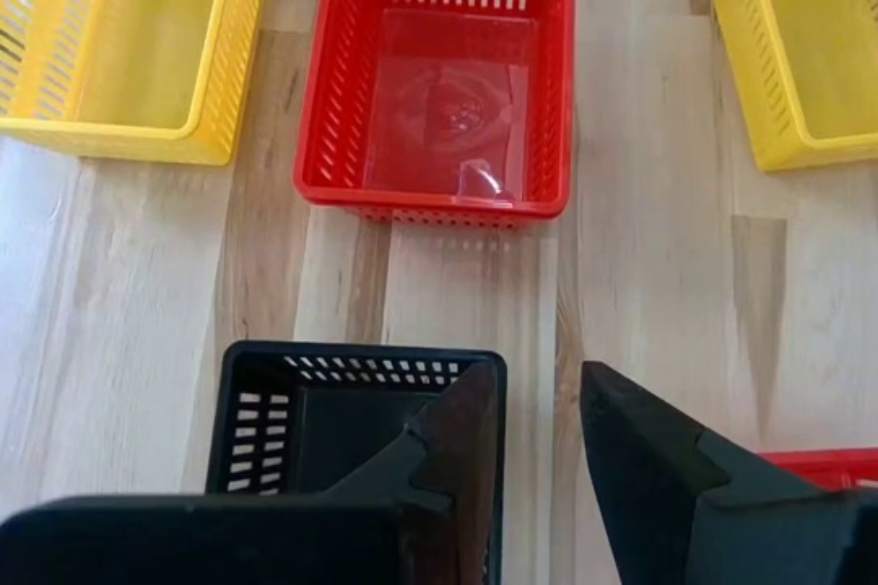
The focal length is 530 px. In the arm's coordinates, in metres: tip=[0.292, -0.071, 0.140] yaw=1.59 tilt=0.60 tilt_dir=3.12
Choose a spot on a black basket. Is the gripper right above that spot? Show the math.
Black basket: at (321, 400)
Where the gripper would land: (510, 412)
Offset right in the image ≈ -0.094 m
Offset up in the image ≈ 0.006 m
Image right, in the arm's axes = (cos(yaw), sin(yaw)) = (cos(1.59), sin(1.59)) = (-0.019, 1.000)
Image up, in the arm's axes = (-sin(yaw), cos(yaw)) = (-1.000, -0.019)
Move = offset right × image right + offset up × image up = -0.094 × (-0.019, 1.000) + 0.006 × (-1.000, -0.019) = (-0.004, -0.094) m
New position = tip + move = (0.292, -0.071) + (-0.004, -0.094) = (0.288, -0.165) m
Distance to move = √((-0.004)² + (-0.094)²) = 0.094 m
Lined up (within 0.02 m)? 0.094 ≥ 0.02, so no
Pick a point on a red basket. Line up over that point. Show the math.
Red basket: at (436, 143)
Where the gripper would land: (510, 412)
Offset right in the image ≈ -0.040 m
Offset up in the image ≈ 0.145 m
Image right, in the arm's axes = (cos(yaw), sin(yaw)) = (cos(1.59), sin(1.59)) = (-0.019, 1.000)
Image up, in the arm's axes = (-sin(yaw), cos(yaw)) = (-1.000, -0.019)
Move = offset right × image right + offset up × image up = -0.040 × (-0.019, 1.000) + 0.145 × (-1.000, -0.019) = (-0.144, -0.043) m
New position = tip + move = (0.292, -0.071) + (-0.144, -0.043) = (0.148, -0.114) m
Distance to move = √((-0.144)² + (-0.043)²) = 0.150 m
Lined up before the move (within 0.02 m)? 0.150 ≥ 0.02, so no
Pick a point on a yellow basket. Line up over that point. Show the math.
Yellow basket: at (111, 75)
Where the gripper would land: (510, 412)
Offset right in the image ≈ -0.224 m
Offset up in the image ≈ 0.184 m
Image right, in the arm's axes = (cos(yaw), sin(yaw)) = (cos(1.59), sin(1.59)) = (-0.019, 1.000)
Image up, in the arm's axes = (-sin(yaw), cos(yaw)) = (-1.000, -0.019)
Move = offset right × image right + offset up × image up = -0.224 × (-0.019, 1.000) + 0.184 × (-1.000, -0.019) = (-0.180, -0.227) m
New position = tip + move = (0.292, -0.071) + (-0.180, -0.227) = (0.112, -0.298) m
Distance to move = √((-0.180)² + (-0.227)²) = 0.290 m
Lined up before the move (within 0.02 m)? 0.290 ≥ 0.02, so no
